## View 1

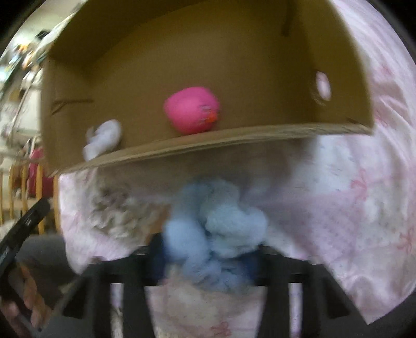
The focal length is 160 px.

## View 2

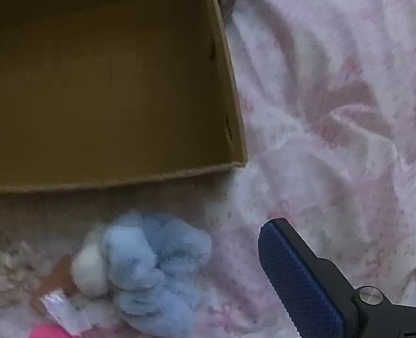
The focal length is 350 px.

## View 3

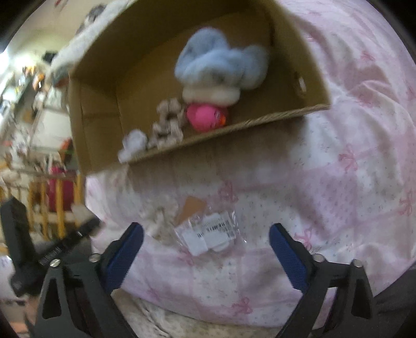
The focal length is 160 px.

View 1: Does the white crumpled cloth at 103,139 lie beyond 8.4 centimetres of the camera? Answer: yes
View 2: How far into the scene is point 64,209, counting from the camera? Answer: 27.6 centimetres
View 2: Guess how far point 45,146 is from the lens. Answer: 30.0 centimetres
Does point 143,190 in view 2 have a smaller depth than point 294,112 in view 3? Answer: no
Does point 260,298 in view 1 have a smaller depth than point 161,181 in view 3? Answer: yes
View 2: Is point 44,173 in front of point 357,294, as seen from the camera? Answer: no
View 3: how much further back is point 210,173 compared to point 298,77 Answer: 7.4 centimetres
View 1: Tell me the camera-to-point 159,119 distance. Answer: 15.6 centimetres
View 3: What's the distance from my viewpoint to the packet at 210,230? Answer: 15.6 centimetres
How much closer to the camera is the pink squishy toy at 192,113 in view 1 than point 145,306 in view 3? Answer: 10.0 centimetres
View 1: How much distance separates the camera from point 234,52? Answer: 11.5 centimetres
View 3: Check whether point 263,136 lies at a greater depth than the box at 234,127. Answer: yes
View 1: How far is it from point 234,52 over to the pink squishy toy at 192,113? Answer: 8.2 centimetres
